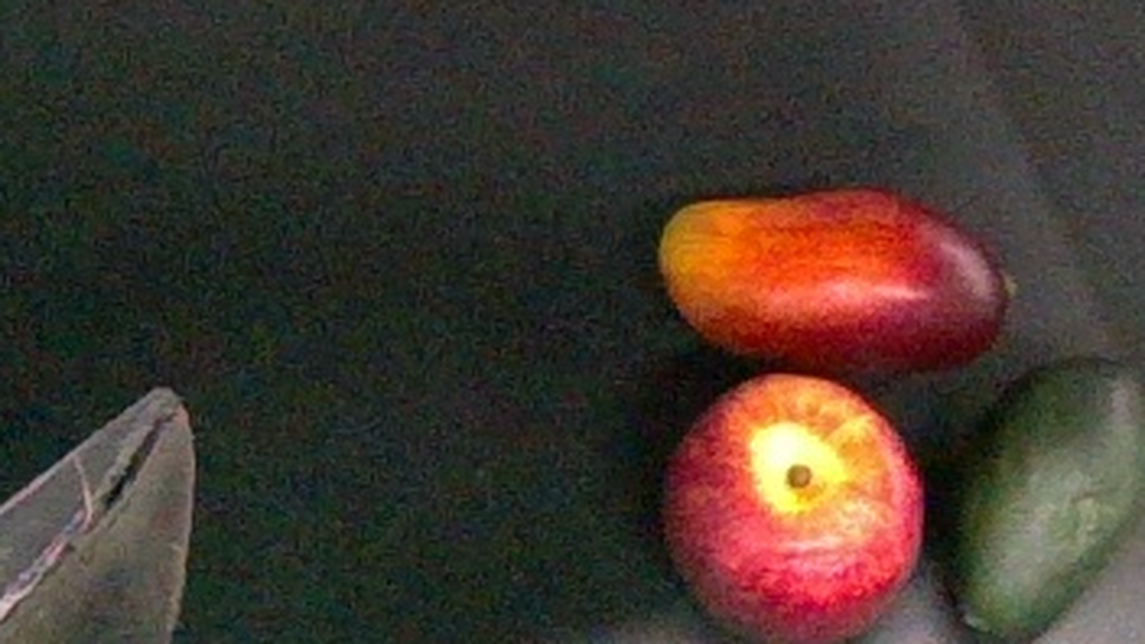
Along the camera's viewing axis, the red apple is 38.7 cm out.
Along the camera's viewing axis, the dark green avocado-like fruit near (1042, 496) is 40.6 cm out.
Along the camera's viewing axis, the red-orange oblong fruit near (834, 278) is 45.3 cm out.
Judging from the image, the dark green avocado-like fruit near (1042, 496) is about 9.8 cm long.
